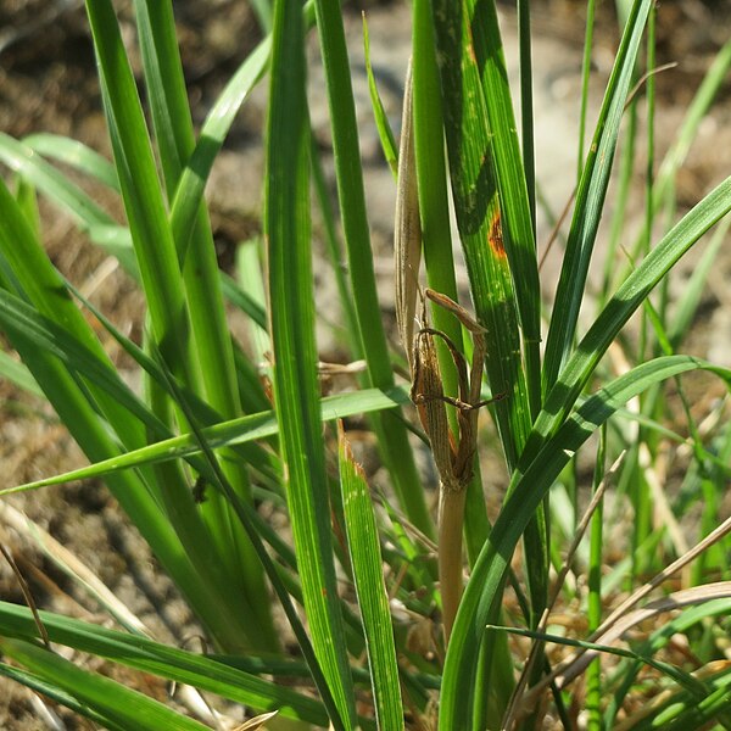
The width across the withered leaf sheath @ (406, 230) works out to 4 mm.
The longest measurement of the withered leaf sheath @ (406, 230) is around 49 mm.
The picture puts the withered leaf sheath @ (406, 230) at a depth of 227 mm.
